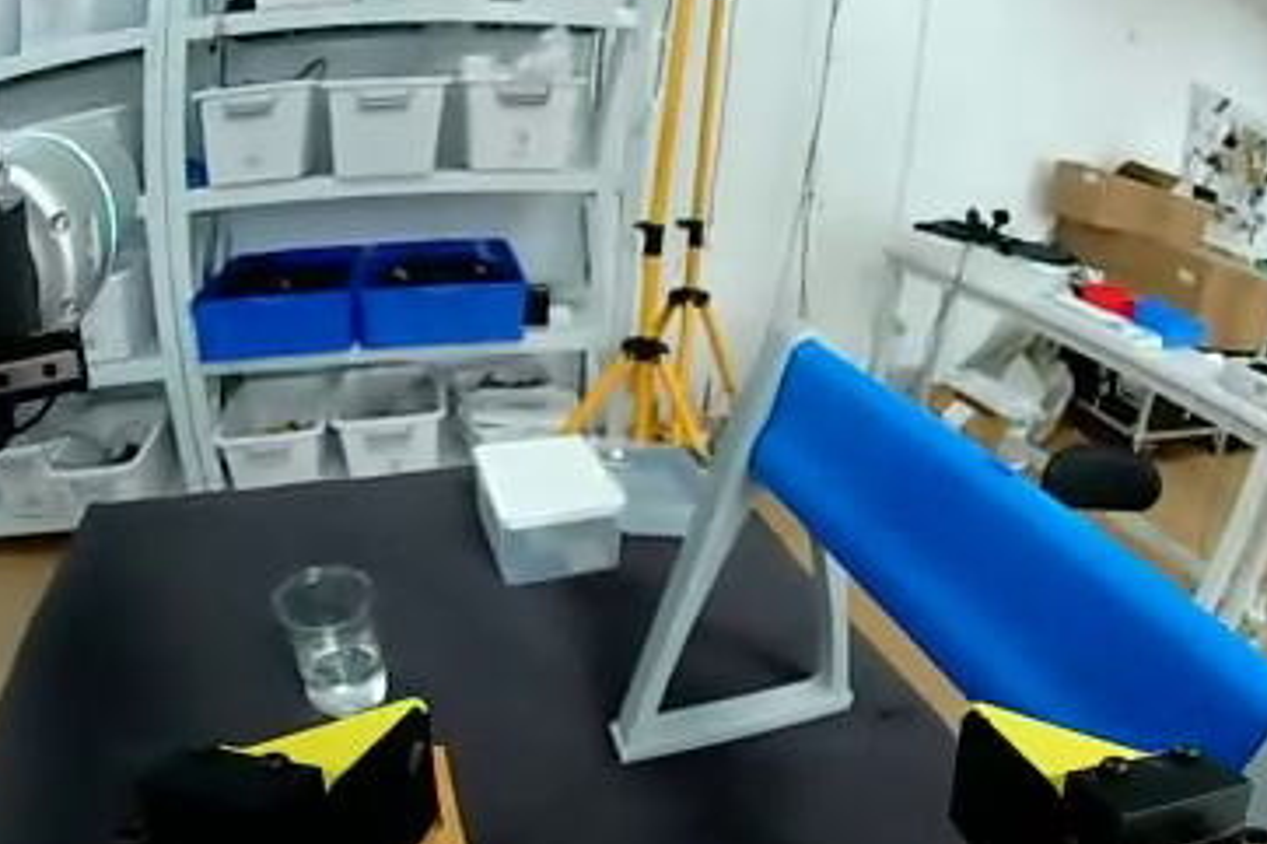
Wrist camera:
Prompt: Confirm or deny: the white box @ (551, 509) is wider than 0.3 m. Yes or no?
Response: no

